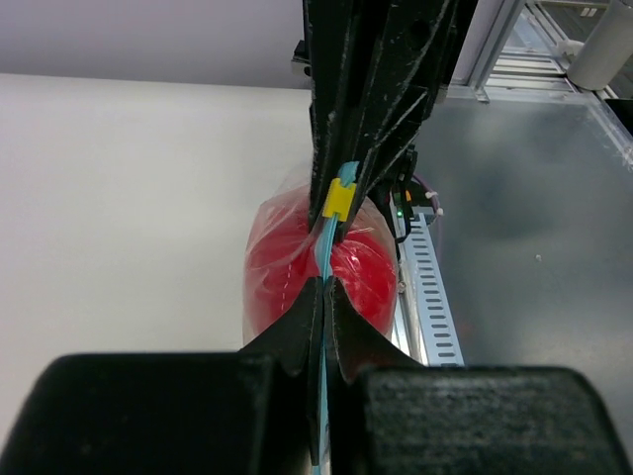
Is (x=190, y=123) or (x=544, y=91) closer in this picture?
(x=190, y=123)

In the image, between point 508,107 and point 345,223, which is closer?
point 345,223

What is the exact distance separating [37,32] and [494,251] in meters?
0.766

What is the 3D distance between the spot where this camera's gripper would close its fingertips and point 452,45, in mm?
114

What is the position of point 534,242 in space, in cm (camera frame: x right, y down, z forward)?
(28.8, 0.7, 51.9)

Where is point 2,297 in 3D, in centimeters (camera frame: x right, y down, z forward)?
(-33.6, 6.2, 40.2)

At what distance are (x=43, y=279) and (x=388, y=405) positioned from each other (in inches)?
19.55

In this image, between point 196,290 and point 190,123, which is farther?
point 190,123

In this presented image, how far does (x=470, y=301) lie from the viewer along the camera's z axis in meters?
0.457

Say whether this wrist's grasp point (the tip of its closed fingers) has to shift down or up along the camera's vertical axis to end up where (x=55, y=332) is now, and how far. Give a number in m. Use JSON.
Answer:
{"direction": "down", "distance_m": 0.076}

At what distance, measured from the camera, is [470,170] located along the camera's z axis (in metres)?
0.593

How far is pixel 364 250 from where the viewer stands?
16.9 cm

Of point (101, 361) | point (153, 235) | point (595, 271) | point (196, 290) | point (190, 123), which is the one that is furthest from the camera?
point (190, 123)

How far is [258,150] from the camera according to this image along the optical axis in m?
0.573

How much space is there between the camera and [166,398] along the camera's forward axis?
0.032 meters

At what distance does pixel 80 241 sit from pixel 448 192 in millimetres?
486

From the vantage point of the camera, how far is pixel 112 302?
1.351 feet

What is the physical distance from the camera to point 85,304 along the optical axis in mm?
407

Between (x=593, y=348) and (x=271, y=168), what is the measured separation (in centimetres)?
45.9

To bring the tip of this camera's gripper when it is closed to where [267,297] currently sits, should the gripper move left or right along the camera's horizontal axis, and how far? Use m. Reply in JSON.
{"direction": "left", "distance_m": 0.024}

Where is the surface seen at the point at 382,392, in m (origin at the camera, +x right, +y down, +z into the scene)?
(0.005, 0.013, 0.032)

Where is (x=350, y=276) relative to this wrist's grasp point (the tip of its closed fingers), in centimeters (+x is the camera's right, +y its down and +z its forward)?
(1.1, -0.3, 1.1)

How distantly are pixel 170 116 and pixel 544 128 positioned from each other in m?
0.636

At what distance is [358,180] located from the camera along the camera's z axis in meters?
0.151

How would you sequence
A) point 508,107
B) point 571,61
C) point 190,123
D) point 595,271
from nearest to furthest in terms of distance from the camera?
point 595,271, point 190,123, point 508,107, point 571,61

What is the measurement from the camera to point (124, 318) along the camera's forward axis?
403 mm

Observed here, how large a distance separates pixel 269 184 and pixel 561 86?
64.7 cm
